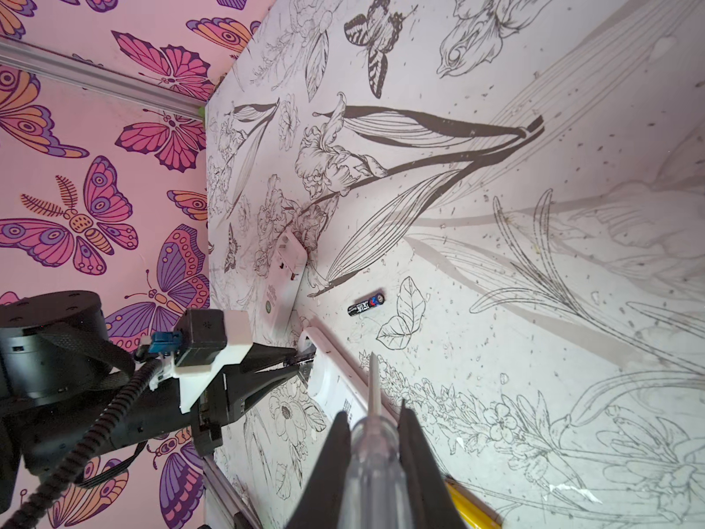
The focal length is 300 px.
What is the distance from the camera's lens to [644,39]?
0.126 meters

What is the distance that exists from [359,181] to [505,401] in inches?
8.01

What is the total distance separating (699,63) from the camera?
11.4 centimetres

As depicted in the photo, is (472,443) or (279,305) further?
(279,305)

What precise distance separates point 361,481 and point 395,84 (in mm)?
259

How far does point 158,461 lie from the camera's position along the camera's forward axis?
0.652m

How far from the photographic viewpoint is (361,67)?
0.276m

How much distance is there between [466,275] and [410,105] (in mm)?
134

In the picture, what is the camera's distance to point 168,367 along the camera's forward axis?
0.755 ft

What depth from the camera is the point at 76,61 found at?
0.573m

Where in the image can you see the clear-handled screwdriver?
(370, 467)

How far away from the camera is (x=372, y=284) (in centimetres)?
27.1

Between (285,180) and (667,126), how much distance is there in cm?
35.8

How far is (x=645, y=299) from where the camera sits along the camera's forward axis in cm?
12.9

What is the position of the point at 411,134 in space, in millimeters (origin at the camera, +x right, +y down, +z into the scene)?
(48, -97, 232)

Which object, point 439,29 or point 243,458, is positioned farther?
point 243,458

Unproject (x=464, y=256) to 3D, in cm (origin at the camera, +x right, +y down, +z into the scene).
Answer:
(7.7, -0.5, 19.9)

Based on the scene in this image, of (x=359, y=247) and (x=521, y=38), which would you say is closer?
(x=521, y=38)
